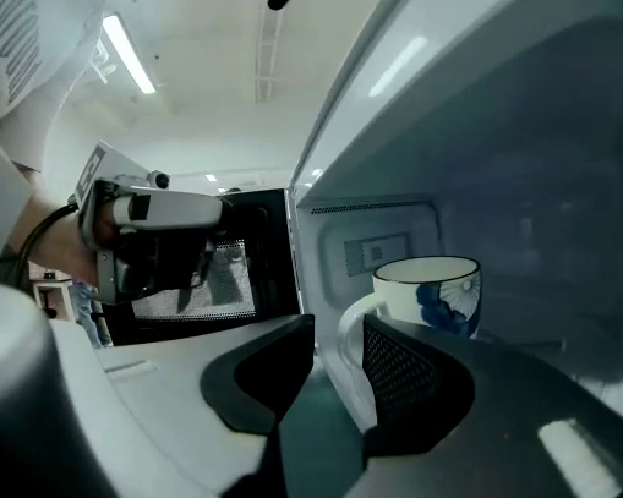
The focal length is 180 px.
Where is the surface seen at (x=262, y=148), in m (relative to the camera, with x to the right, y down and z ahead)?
(-0.872, -1.680, 2.861)

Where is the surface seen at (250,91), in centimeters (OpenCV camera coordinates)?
(-110.4, -255.6, 239.5)

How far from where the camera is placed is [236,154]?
2786 millimetres

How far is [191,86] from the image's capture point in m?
1.996

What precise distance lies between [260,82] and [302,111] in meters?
0.946

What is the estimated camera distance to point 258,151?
2857mm

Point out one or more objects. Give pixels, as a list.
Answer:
- white cup (429, 294)

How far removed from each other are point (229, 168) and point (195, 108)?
1.310 metres

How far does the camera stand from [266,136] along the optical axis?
2.833m

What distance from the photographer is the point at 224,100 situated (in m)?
2.532

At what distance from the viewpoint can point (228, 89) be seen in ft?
7.469

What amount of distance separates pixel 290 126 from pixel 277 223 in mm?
3412

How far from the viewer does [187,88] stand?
2.019 metres

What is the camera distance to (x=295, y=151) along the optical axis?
299.8 cm
